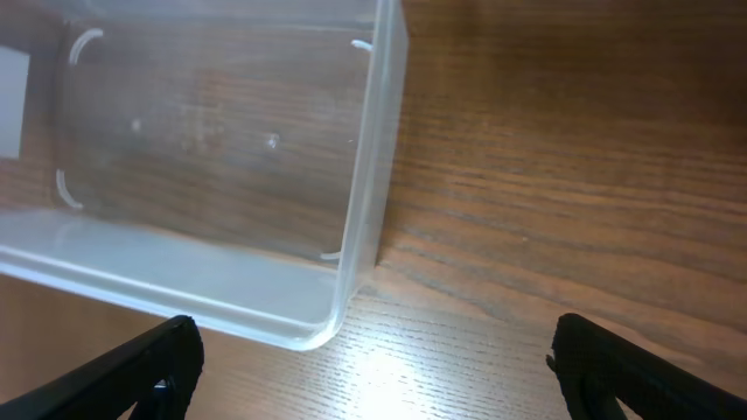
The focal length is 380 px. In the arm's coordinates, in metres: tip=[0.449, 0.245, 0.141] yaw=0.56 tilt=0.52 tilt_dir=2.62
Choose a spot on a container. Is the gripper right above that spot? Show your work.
Container: pixel (201, 112)
Where the gripper would land: (432, 269)
Error right in the image ≈ -0.172 m
Error up in the image ≈ 0.110 m
Image right, in the arm's axes = (cos(yaw), sin(yaw)) = (cos(0.56), sin(0.56)) = (0.847, 0.531)
Image up, in the arm's axes = (-sin(yaw), cos(yaw)) = (-0.531, 0.847)
Move = error right × image right + error up × image up = -0.172 × (0.847, 0.531) + 0.110 × (-0.531, 0.847) = (-0.204, 0.002) m
Target = tip + move = (0.449, 0.245) + (-0.204, 0.002) = (0.245, 0.247) m
Length of the move = √((-0.204)² + 0.002²) = 0.204 m
Lined up (within 0.02 m)? 0.204 ≥ 0.02, so no
